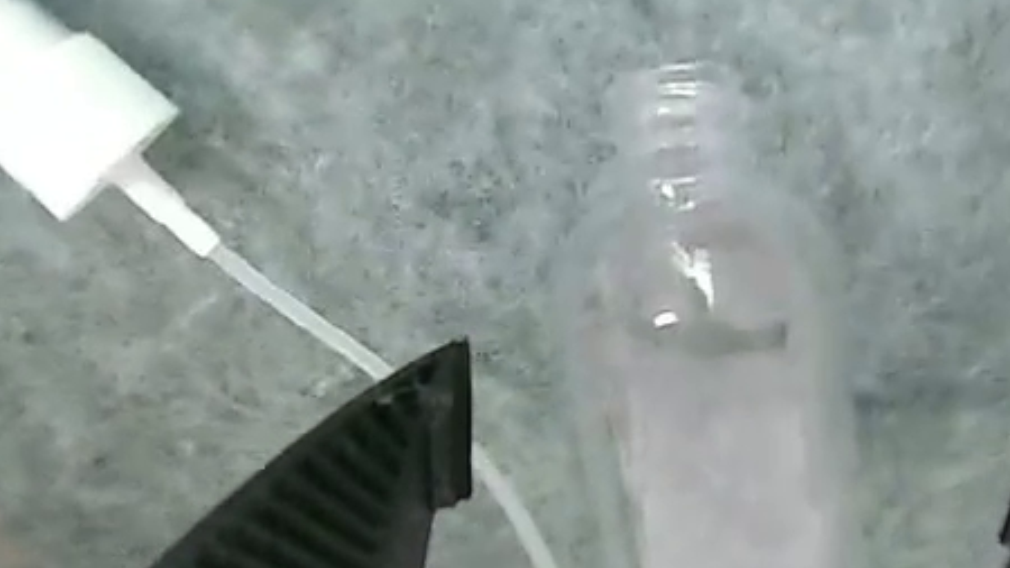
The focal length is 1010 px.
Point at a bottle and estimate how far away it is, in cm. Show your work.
Location: (699, 297)
Edges: (580, 432), (848, 398)
Apparent span = √((848 − 580)² + (432 − 398)²) = 270 px
Actual span ≈ 5.0 cm
Distance from the camera = focal length × actual span ÷ apparent span = 1010 × 5.0 ÷ 270 = 18.7 cm
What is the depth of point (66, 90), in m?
0.148
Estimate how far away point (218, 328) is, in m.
0.183
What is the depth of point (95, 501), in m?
0.199
